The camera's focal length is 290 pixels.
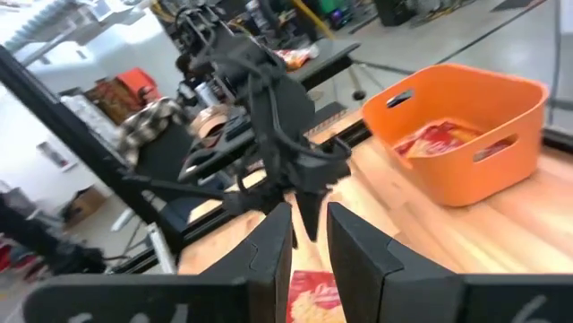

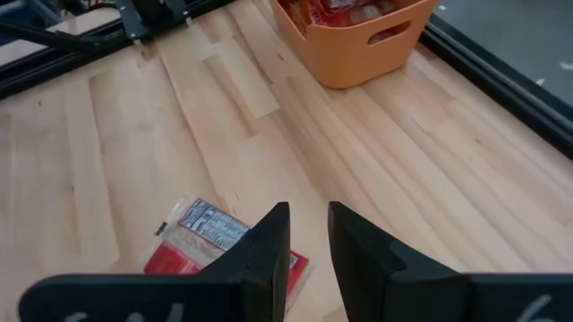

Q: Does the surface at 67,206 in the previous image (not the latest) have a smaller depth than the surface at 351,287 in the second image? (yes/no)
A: no
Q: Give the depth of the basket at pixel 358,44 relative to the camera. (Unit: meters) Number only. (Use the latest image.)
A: 0.35
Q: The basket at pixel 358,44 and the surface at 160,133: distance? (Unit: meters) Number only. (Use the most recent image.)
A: 0.31
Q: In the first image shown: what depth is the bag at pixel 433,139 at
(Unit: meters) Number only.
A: 0.55
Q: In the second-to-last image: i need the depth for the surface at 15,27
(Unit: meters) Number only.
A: 3.70
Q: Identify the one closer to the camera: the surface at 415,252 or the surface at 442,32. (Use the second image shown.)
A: surface at 415,252
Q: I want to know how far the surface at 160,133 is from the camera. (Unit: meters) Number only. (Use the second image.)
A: 0.44
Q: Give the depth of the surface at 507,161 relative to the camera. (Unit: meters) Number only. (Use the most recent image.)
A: 0.35
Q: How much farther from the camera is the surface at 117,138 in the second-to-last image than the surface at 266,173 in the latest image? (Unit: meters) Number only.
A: 1.43
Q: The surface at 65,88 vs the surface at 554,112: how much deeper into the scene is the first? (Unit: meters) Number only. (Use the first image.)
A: 2.82
